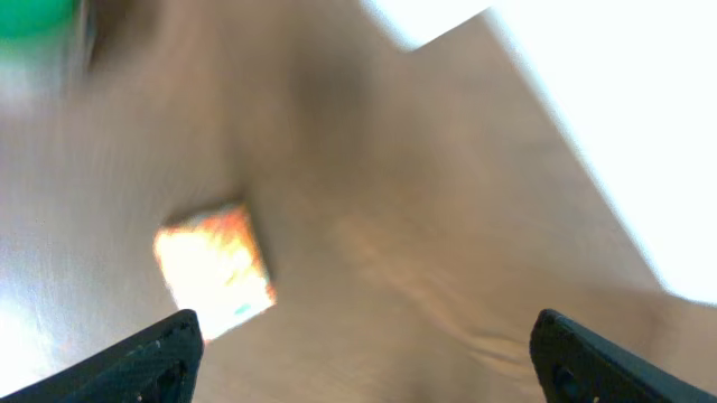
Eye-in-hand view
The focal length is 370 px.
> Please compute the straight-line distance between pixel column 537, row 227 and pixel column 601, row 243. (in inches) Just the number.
6.8
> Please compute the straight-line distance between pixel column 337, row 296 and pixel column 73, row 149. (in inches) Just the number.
8.6
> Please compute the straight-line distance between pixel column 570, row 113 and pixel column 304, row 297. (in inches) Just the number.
16.5
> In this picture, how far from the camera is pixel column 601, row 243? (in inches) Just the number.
22.2
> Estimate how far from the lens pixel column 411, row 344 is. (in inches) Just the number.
14.2
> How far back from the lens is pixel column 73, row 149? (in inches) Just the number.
8.7
